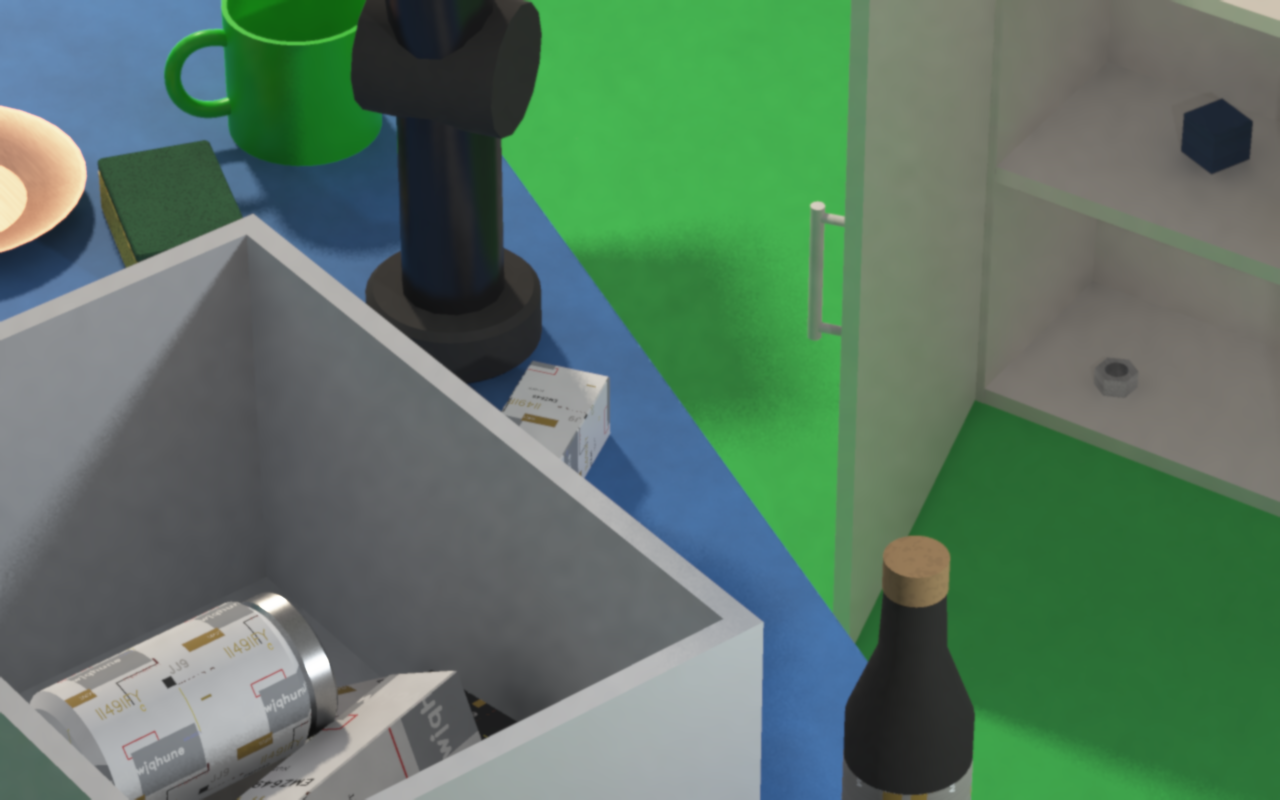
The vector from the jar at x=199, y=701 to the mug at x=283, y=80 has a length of 2 feet.
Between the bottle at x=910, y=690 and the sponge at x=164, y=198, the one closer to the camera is the bottle.
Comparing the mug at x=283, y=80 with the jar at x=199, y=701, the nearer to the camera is the jar.
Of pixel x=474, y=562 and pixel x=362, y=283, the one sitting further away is pixel x=362, y=283.
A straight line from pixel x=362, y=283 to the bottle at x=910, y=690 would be 2 feet long.
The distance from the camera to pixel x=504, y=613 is 8 feet.
